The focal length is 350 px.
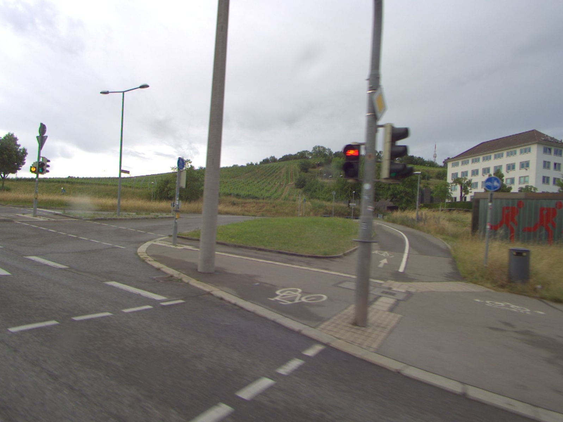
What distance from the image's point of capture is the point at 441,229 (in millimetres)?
22956

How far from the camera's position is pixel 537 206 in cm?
2023

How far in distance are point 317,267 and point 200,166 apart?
34.6 metres

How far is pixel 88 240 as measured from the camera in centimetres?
1230

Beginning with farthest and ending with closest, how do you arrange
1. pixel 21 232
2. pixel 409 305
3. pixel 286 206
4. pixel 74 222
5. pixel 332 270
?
pixel 286 206 > pixel 74 222 > pixel 21 232 > pixel 332 270 > pixel 409 305

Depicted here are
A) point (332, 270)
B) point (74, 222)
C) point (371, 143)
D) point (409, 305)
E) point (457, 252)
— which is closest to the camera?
point (371, 143)

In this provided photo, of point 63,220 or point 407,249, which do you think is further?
point 63,220

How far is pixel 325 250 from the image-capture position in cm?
1246

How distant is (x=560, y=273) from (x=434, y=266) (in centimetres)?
360

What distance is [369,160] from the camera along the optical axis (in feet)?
18.2

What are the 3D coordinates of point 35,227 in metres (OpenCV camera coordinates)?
(-10.15, 0.66, 13.87)

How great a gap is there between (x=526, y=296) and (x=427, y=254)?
4.88 metres

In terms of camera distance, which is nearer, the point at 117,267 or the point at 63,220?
the point at 117,267

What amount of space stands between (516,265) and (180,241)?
11.5 metres

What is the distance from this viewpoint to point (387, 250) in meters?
14.6

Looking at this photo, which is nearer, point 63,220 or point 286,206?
point 63,220

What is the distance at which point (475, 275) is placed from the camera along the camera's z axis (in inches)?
412

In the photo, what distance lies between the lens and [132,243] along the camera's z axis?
1264 cm

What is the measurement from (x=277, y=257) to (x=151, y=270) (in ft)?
15.3

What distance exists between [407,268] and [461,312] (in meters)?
4.41

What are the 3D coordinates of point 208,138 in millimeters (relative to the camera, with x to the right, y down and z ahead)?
(-1798, -1730, 8521)

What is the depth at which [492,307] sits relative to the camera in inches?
295

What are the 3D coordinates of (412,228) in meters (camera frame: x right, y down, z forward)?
(9.35, 1.24, 25.34)
